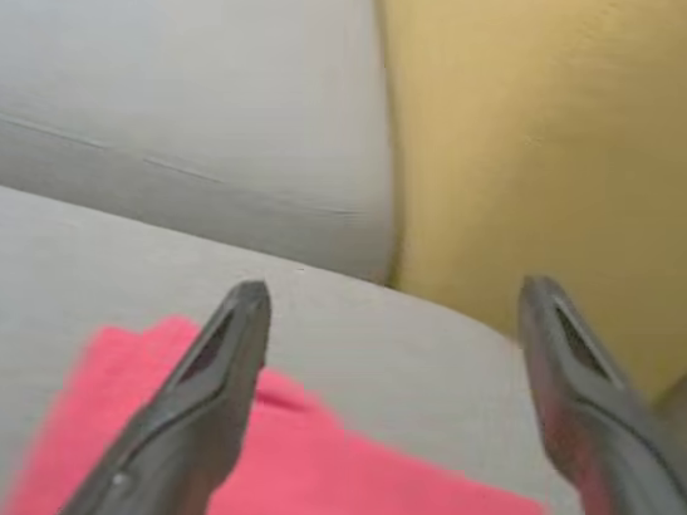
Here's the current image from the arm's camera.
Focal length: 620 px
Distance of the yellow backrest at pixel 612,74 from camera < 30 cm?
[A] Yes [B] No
[B]
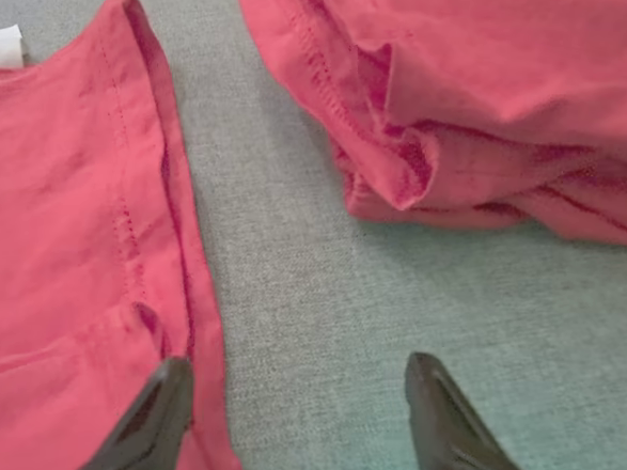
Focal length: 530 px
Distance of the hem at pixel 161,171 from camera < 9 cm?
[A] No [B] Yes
[A]
